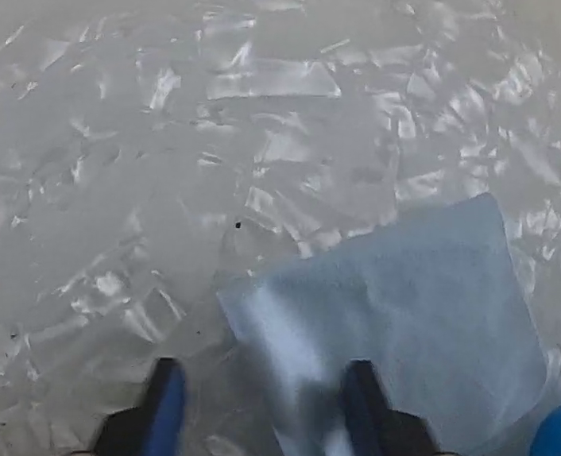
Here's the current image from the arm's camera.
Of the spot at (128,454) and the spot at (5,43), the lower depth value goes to the spot at (128,454).
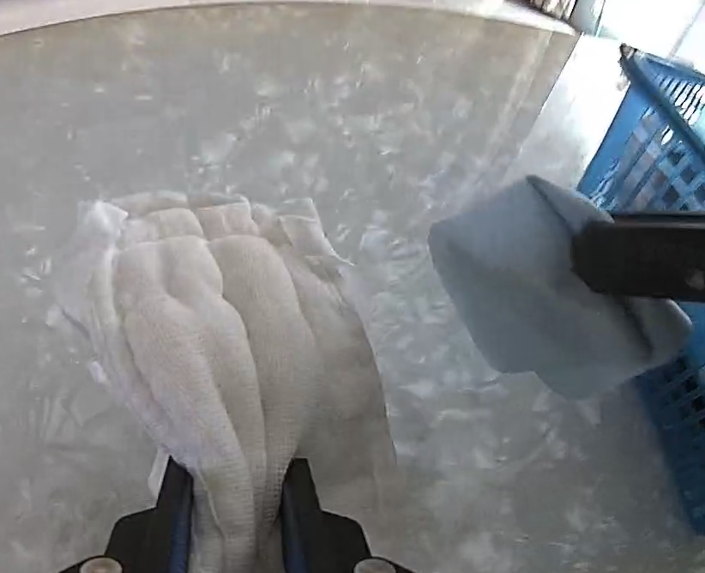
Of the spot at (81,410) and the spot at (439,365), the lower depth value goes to the spot at (81,410).
